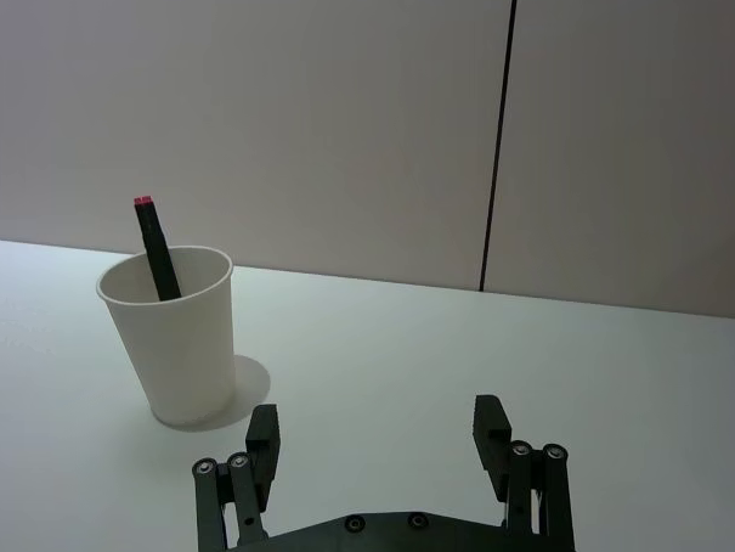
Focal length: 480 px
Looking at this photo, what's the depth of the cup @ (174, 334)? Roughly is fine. 307 mm.
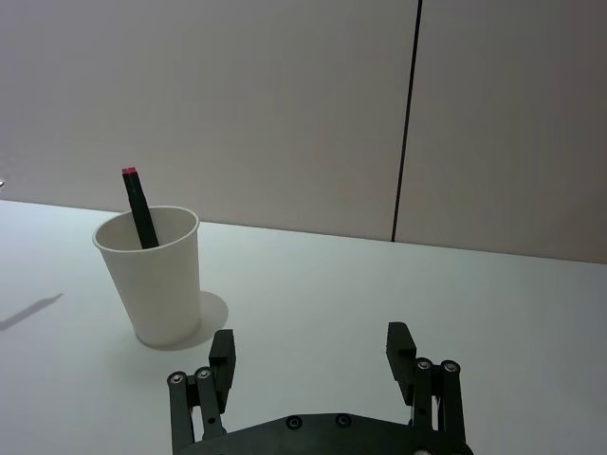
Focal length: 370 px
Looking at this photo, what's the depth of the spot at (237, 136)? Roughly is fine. 513 mm.
